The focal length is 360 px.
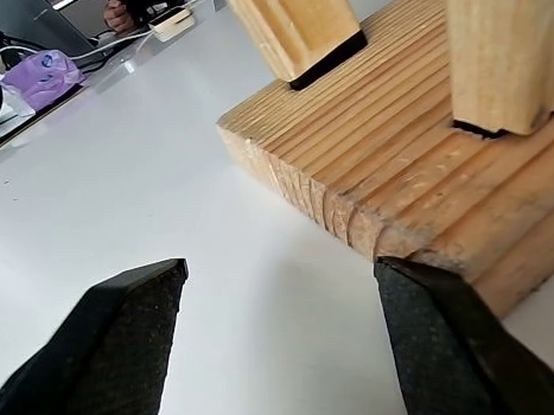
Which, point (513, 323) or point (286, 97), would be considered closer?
point (513, 323)

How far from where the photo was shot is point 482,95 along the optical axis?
0.106m

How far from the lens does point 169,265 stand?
0.091 m

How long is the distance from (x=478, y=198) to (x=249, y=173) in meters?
0.128

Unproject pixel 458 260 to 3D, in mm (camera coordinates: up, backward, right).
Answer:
(-12, -84, 42)

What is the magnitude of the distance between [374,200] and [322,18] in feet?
0.417

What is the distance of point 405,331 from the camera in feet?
0.247

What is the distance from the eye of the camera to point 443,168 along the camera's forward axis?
108 millimetres

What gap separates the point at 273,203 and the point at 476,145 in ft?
0.288

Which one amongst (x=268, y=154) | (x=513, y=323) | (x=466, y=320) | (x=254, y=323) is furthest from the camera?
(x=268, y=154)

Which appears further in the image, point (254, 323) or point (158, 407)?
point (254, 323)

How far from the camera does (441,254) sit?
0.086m

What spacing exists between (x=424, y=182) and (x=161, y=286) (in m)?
0.078

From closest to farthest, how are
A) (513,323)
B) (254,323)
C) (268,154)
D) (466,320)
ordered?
1. (466,320)
2. (513,323)
3. (254,323)
4. (268,154)

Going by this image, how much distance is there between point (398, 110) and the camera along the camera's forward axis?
0.479 ft

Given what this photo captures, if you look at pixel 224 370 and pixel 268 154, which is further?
pixel 268 154

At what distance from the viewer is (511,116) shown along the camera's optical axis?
10.3cm

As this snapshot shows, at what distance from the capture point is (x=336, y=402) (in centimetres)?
9.0

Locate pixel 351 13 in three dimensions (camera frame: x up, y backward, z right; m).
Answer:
(0.100, -0.200, 0.039)

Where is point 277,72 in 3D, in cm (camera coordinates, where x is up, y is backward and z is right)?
(7.5, -21.0, 0.0)

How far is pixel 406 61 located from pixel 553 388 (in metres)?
0.160

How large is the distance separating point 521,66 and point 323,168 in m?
0.062

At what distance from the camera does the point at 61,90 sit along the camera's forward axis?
72.1 cm
